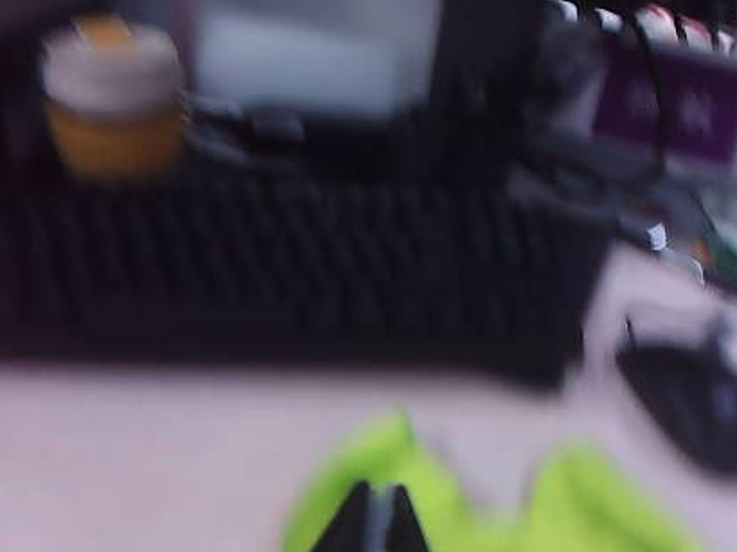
the 3d offset from hand to the rag located at (x=588, y=545) in hand frame
Measure in mm.
64 mm right, 240 mm down and 170 mm forward
